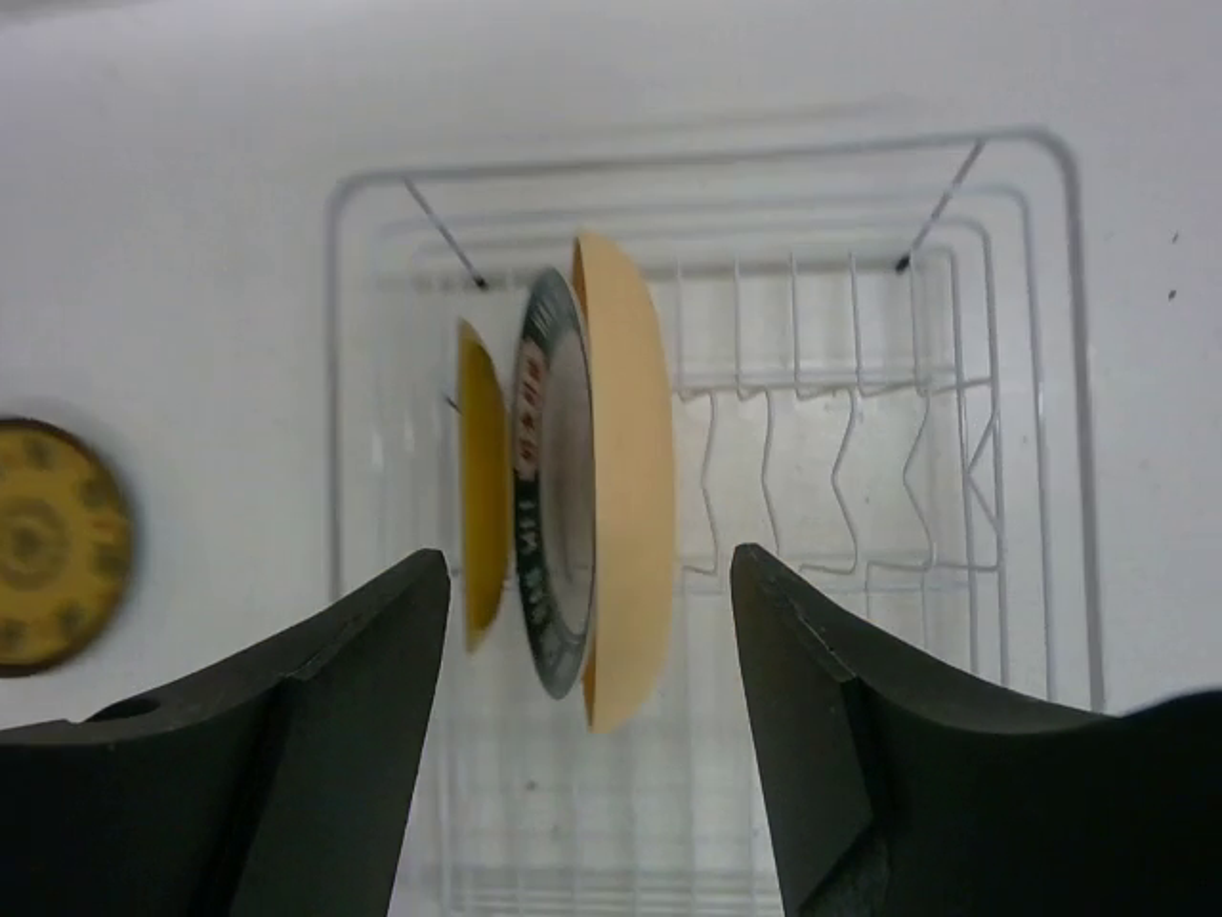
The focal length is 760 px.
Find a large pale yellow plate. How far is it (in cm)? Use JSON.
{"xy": [631, 383], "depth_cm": 23.0}
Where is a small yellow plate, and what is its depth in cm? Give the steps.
Location: (65, 514)
Edge pixels: (66, 434), (66, 656)
Size in pixels = 656 - 434 = 222 px
Actual size: about 12.8 cm
Depth = focal length * actual size / size in pixels = 760 * 12.8 / 222 = 43.8 cm
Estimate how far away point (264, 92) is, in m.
0.45
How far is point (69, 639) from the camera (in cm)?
43.2
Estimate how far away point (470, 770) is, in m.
0.42
